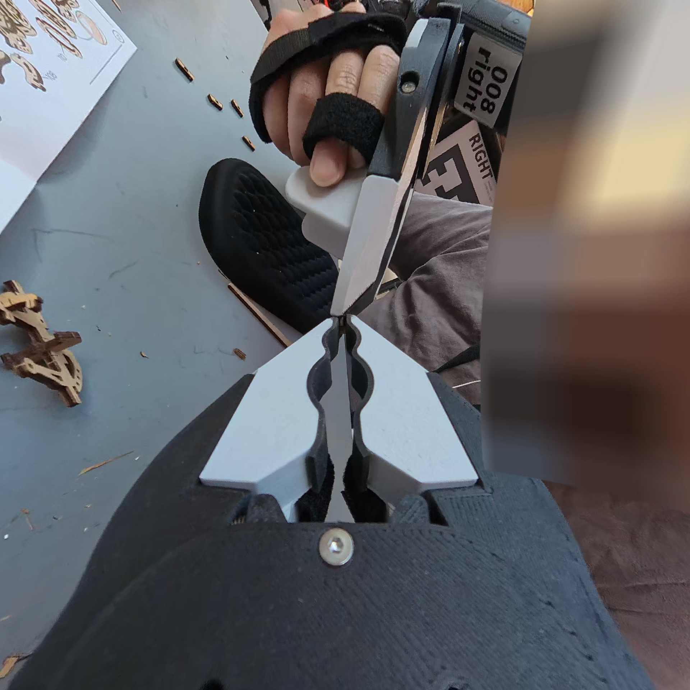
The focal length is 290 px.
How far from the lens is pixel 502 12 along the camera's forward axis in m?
0.15

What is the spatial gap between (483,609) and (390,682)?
1.6 centimetres

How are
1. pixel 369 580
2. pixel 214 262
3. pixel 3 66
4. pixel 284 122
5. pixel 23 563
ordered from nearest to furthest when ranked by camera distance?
pixel 369 580 → pixel 23 563 → pixel 3 66 → pixel 284 122 → pixel 214 262

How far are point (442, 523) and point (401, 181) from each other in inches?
5.08

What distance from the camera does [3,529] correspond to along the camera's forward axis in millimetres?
89

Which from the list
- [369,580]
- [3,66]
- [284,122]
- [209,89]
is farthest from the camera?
[209,89]

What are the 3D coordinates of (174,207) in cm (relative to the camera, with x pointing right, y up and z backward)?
(-10.8, 8.8, -18.4)

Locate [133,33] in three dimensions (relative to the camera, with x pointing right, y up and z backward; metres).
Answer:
(-0.143, 0.210, -0.195)

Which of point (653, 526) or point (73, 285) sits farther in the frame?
point (653, 526)

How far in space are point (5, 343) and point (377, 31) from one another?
0.665ft

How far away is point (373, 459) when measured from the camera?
0.227 ft

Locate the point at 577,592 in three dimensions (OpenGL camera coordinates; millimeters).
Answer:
(38, -41, -48)

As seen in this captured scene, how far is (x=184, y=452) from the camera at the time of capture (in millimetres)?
71

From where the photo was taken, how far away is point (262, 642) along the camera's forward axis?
0.04 meters

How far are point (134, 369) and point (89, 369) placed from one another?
17 mm

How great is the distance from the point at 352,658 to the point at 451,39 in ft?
0.69

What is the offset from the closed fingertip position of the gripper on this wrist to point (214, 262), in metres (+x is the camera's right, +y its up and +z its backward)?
(-0.090, 0.043, -0.048)

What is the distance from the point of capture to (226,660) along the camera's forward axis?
0.128 ft

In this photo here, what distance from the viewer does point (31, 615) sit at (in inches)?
3.51

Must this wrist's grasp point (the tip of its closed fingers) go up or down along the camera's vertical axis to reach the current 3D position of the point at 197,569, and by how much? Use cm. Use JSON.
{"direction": "down", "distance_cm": 5.1}

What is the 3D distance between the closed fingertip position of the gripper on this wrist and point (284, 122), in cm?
11.7

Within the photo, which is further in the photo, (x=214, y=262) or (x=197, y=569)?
(x=214, y=262)

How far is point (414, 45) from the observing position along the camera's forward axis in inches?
4.83

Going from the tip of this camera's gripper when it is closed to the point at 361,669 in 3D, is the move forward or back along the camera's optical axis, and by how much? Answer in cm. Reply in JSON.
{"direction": "back", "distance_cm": 11.5}

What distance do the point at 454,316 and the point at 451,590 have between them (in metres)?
0.31

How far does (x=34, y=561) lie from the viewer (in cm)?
9.3

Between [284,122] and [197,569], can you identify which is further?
[284,122]
